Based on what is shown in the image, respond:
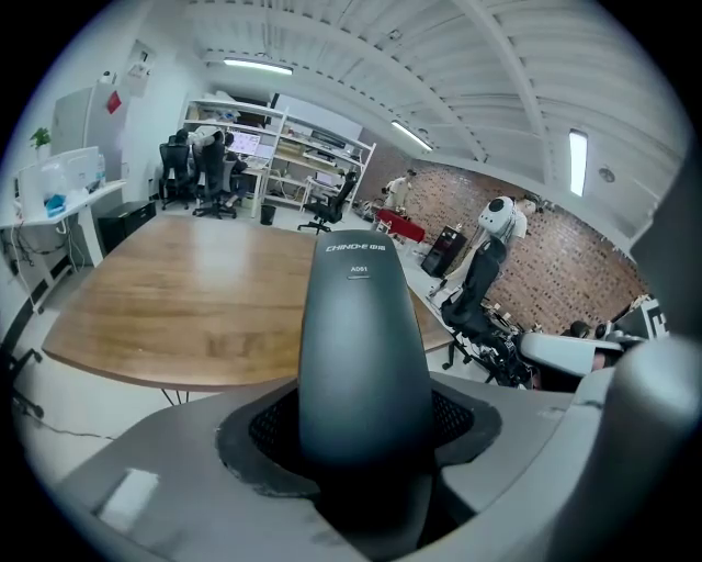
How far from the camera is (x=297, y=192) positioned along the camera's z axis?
2.933 meters

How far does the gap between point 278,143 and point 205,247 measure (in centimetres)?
312.2

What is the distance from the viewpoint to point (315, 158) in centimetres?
257.8

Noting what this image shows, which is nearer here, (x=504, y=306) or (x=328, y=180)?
(x=504, y=306)

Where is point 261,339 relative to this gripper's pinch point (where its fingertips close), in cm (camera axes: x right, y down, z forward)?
(-15.3, 3.9, 12.4)

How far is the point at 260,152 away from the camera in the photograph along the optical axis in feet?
6.302

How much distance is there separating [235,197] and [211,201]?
0.313 m

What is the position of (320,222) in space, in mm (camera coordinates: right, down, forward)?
(-482, -887, 2361)

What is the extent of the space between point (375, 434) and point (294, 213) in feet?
10.735

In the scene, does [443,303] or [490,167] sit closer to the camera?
[443,303]

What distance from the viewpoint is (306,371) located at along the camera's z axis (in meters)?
0.074

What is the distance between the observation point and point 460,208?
2787 mm

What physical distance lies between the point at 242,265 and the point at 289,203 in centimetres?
346.1

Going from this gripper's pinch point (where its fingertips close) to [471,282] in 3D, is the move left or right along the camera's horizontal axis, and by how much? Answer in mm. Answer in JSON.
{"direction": "right", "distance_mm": 941}

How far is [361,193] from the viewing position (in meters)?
5.417

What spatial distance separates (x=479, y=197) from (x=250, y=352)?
375.3 cm

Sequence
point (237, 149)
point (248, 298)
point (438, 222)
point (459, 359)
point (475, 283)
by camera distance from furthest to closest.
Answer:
point (438, 222), point (237, 149), point (459, 359), point (475, 283), point (248, 298)

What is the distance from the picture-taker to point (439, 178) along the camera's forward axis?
312.1 cm

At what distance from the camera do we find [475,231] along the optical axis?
256.3cm

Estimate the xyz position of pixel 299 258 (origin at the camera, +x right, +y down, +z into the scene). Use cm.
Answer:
(-15.5, -6.7, 46.5)

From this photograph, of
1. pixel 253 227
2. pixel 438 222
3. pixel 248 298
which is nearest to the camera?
pixel 248 298

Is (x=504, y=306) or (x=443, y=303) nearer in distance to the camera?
(x=443, y=303)

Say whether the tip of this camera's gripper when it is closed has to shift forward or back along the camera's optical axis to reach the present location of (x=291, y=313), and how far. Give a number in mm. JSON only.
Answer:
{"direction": "forward", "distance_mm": 191}

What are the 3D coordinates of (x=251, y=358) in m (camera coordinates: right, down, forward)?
(-0.146, 0.111, 0.204)

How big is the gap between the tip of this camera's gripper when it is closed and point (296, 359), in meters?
0.168

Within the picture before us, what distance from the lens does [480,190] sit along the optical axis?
94.42 inches

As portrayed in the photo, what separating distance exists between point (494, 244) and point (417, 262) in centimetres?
236.1
